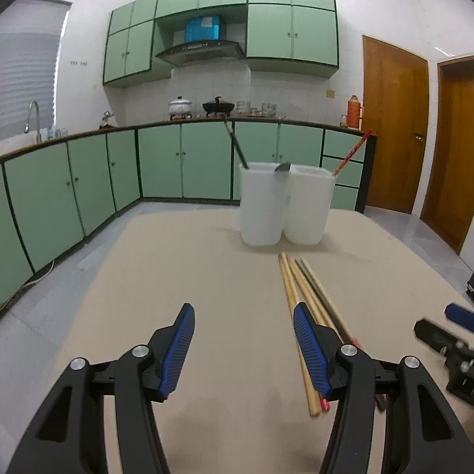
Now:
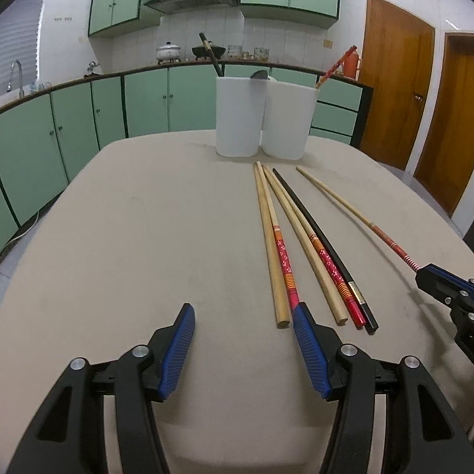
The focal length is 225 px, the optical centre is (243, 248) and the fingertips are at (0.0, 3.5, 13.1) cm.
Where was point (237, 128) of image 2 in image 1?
[262, 219]
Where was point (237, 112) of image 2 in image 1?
[262, 204]
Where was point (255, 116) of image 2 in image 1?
[278, 206]
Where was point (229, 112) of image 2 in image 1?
[256, 204]
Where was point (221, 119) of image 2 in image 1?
[245, 207]
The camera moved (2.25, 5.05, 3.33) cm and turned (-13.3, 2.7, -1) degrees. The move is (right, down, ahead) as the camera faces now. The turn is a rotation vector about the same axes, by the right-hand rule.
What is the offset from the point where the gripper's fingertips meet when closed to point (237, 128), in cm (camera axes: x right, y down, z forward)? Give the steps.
In image 1: (262, 219)
Lens distortion: too large to triangulate
Depth by eye ~ 28.8 cm
Right of the camera ~ -1.0 cm
Down from the camera ~ -17.1 cm
Offset = (right, down, depth) - fingertips = (-1.0, -17.1, 28.8) - (0.0, 3.5, 13.1) = (-1.0, -20.6, 15.7) cm
If I closed now, would that point be between the fingertips? no
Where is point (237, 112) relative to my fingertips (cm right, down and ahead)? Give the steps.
In image 1: (262, 204)
Lens distortion: too large to triangulate
Depth by eye ~ 26.9 cm
Right of the camera ~ -0.9 cm
Down from the camera ~ -18.9 cm
Offset = (right, down, depth) - fingertips = (-0.9, -18.9, 26.9) - (0.0, 3.5, 13.1) = (-0.9, -22.4, 13.8) cm
If I closed now, would that point be between the fingertips? no
